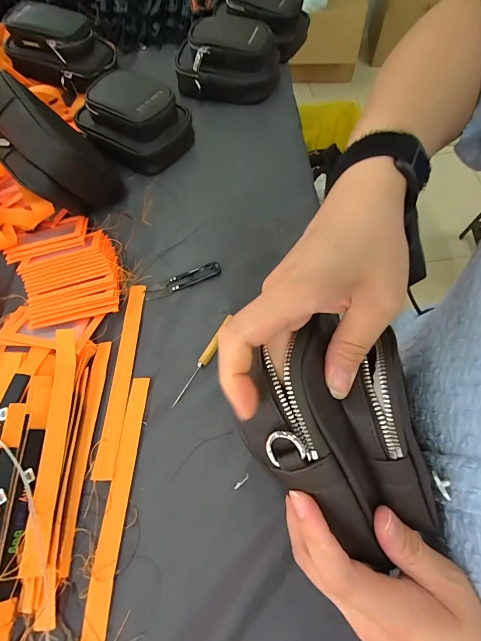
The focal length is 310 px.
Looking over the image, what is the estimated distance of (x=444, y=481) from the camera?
204 mm

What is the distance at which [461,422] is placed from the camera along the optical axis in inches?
7.91

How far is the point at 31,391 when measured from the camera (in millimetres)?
328

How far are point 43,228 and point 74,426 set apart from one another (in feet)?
0.949

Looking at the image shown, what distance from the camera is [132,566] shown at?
279mm

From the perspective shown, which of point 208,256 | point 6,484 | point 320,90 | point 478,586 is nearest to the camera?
point 478,586

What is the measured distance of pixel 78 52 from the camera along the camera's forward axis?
1.723 feet

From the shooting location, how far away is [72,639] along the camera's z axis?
10.28 inches

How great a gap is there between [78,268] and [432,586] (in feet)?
1.424

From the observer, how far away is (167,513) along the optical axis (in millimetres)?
298

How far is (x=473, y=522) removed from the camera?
0.189 m

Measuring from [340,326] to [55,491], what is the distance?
0.306 m

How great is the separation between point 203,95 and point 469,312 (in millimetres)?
539

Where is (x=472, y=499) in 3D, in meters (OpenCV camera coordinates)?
(0.139, 0.107, 0.187)

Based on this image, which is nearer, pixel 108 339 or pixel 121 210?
pixel 108 339

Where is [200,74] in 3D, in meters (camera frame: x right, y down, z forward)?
(-0.064, -0.400, 0.508)

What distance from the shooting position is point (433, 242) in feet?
4.165

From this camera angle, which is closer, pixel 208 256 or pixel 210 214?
pixel 208 256

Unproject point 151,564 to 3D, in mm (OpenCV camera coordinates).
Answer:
(-79, 218, 279)

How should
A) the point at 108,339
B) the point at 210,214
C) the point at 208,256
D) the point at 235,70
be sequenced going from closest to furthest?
the point at 108,339
the point at 208,256
the point at 210,214
the point at 235,70

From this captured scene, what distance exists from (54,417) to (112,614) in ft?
0.596

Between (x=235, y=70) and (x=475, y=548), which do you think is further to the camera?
(x=235, y=70)

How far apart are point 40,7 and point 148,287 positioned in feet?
1.755
